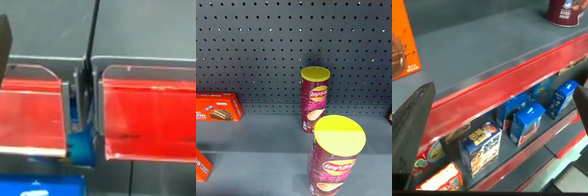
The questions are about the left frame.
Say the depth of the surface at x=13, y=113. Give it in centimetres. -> approx. 21.1 cm
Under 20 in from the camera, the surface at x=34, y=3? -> yes
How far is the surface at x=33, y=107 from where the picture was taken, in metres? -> approx. 0.208 m
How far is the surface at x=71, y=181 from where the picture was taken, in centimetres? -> approx. 47.5 cm
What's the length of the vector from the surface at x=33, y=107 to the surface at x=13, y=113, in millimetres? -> approx. 11 mm
